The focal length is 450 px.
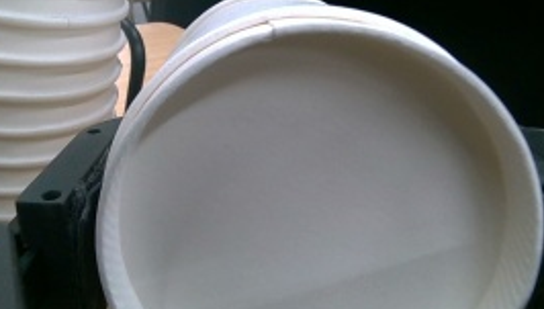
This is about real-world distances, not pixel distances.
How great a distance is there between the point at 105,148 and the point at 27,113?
0.090 meters

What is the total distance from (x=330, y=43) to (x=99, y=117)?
140 mm

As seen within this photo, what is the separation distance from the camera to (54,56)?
5.93 inches

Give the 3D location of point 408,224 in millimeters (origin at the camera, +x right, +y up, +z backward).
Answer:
(24, -12, -82)

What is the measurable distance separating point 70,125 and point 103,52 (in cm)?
3.2

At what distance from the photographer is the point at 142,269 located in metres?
0.079

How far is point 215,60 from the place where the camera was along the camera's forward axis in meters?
0.070

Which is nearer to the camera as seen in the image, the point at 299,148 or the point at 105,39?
the point at 299,148

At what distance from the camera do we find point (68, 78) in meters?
0.160

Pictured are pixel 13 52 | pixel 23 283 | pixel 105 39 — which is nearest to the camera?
pixel 23 283

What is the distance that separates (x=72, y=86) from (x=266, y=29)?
12.1 cm

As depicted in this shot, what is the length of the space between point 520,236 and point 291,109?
4.5 centimetres

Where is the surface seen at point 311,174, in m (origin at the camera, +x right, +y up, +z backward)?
(0.007, -0.004, -0.079)

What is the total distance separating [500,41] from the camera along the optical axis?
0.753 metres

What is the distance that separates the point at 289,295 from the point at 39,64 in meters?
0.121

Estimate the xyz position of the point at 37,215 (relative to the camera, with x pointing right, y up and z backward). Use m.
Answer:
(-0.038, -0.010, -0.070)

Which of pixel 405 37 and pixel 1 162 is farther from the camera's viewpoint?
pixel 1 162

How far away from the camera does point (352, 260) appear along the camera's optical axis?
0.269ft

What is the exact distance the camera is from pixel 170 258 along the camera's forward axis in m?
0.080

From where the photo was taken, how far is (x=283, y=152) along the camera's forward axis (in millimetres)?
78

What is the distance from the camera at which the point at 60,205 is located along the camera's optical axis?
70 mm

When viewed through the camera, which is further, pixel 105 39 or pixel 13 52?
pixel 105 39

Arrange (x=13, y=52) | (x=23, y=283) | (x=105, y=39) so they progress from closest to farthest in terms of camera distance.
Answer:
(x=23, y=283), (x=13, y=52), (x=105, y=39)
